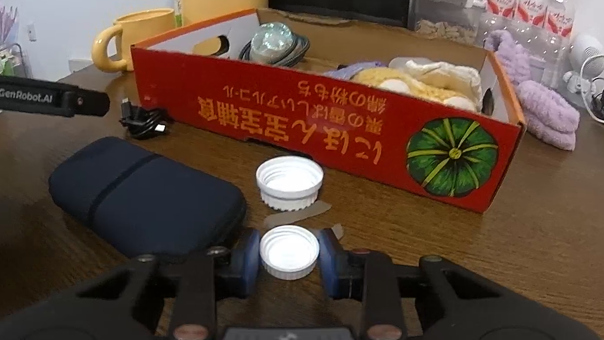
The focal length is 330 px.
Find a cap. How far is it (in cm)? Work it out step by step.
Pixel: (289, 249)
Opposite edges: (289, 225), (289, 280)
Apparent size = 280 − 225 = 55 px
True size ≈ 2.5 cm
Depth = focal length × true size / apparent size = 330 × 2.5 / 55 = 15.0 cm
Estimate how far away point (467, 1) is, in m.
0.387
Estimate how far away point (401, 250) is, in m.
0.176
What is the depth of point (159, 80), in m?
0.275
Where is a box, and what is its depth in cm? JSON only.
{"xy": [449, 155], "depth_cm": 18.8}
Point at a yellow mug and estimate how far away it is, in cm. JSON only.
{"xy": [129, 29], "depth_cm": 39.1}
